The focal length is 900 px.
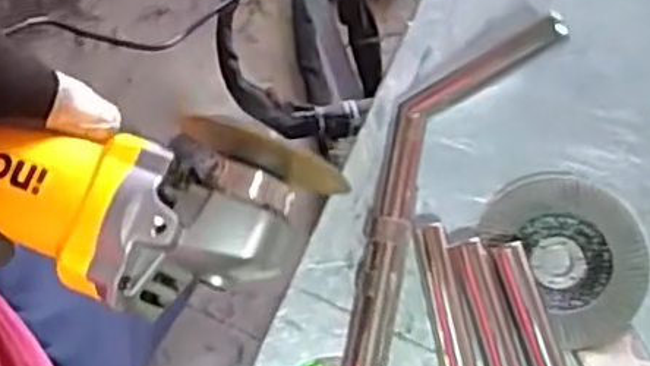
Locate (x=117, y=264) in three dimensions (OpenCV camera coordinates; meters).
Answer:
(-0.087, 0.034, 0.373)

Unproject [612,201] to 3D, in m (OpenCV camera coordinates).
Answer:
(0.159, 0.010, 0.513)

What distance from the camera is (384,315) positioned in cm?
49.9

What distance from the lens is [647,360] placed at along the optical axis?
50.8 centimetres

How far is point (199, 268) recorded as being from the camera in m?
0.40

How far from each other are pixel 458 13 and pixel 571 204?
0.438 feet

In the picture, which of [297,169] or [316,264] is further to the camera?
[316,264]

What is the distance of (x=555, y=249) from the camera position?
52.1 centimetres

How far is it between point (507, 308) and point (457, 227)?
0.06 meters

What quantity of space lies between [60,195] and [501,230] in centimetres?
25.7

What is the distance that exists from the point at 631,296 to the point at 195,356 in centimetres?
98.5

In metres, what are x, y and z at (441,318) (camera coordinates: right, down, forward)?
(0.065, 0.076, 0.513)

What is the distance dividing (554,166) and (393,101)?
0.332 ft

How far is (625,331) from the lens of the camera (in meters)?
0.52

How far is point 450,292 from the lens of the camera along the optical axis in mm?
513

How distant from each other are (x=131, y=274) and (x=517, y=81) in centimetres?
28.1

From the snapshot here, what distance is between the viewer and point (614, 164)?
21.20 inches

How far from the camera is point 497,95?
1.804 ft

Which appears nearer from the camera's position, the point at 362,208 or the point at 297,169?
the point at 297,169

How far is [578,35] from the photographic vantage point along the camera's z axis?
0.55 meters
